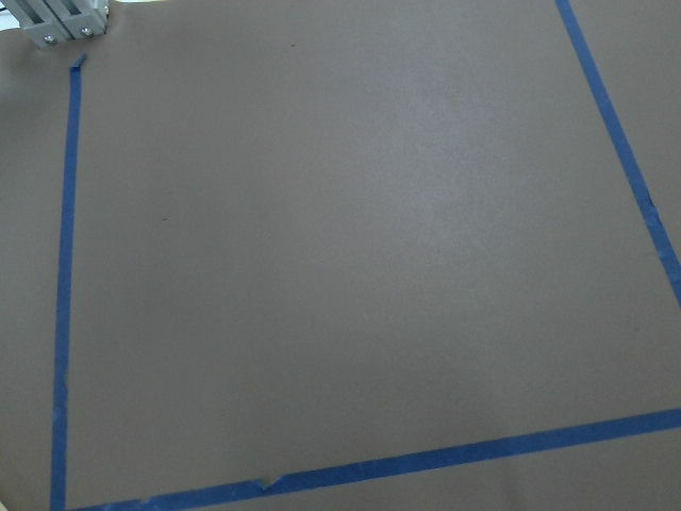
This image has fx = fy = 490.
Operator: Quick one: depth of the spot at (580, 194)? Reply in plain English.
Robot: The distance from the camera to the spot at (580, 194) is 32.7 centimetres.
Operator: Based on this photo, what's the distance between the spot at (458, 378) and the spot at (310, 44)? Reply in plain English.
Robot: In the real scene, the spot at (458, 378) and the spot at (310, 44) are separated by 28.2 centimetres, point to point.
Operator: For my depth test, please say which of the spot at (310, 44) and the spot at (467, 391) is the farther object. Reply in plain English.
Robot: Checking the spot at (310, 44) against the spot at (467, 391), the farther from the camera turns out to be the spot at (310, 44).
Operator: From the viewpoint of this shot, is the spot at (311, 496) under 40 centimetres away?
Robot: Yes
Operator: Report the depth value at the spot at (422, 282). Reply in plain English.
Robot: The spot at (422, 282) is at a depth of 31.8 centimetres.
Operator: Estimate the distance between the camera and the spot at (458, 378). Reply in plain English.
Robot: Looking through the camera, the spot at (458, 378) is about 29.5 centimetres away.
